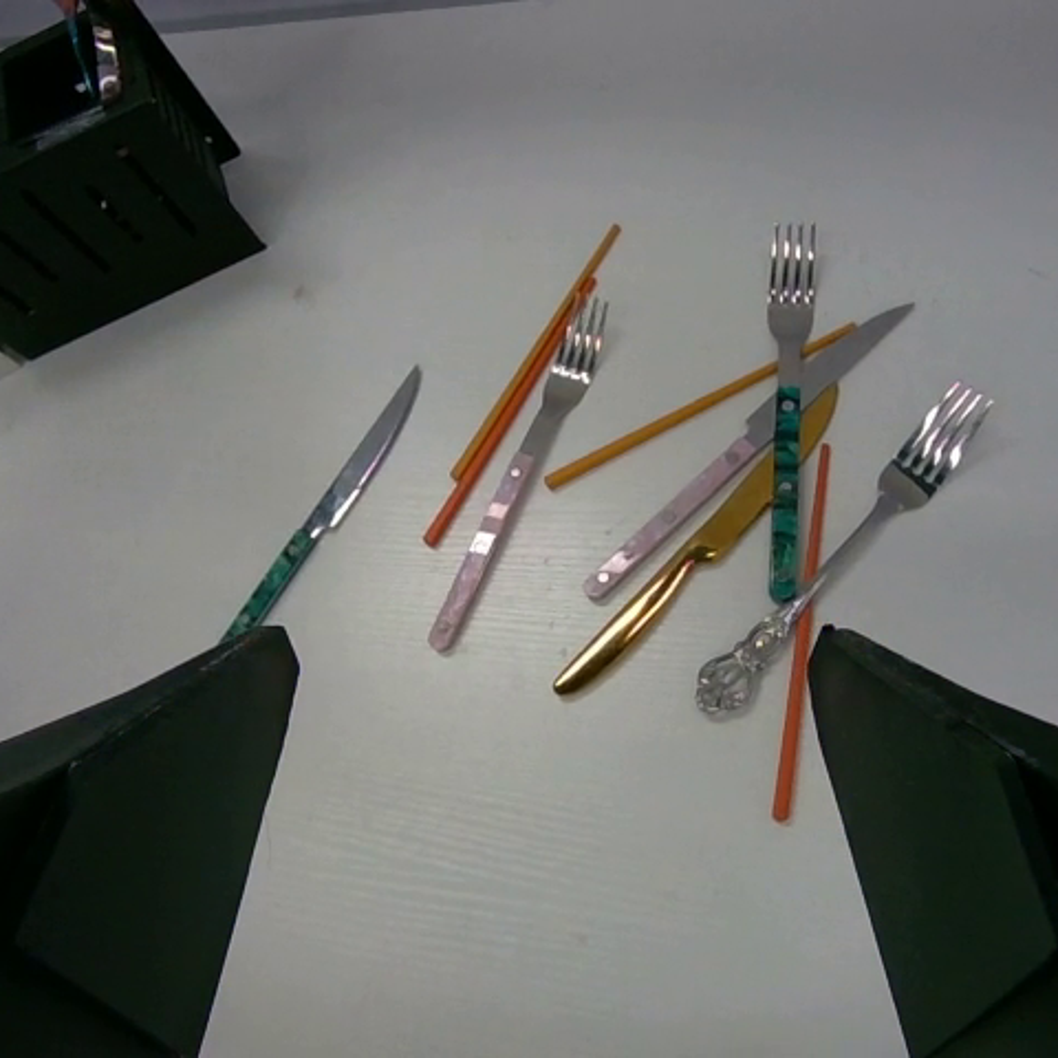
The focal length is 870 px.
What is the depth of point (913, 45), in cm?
52.4
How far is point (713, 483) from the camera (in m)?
0.443
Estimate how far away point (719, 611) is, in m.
0.423
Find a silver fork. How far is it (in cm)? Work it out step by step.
Pixel: (933, 450)
Edge pixels: (704, 711), (982, 395)
Apparent span = √((982 − 704)² + (711 − 395)²) = 421 px
Real span ≈ 20.8 cm
Depth = focal length × real span / apparent span = 870 × 20.8 / 421 = 43.0 cm
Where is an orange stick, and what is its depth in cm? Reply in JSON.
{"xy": [825, 452], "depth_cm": 43.8}
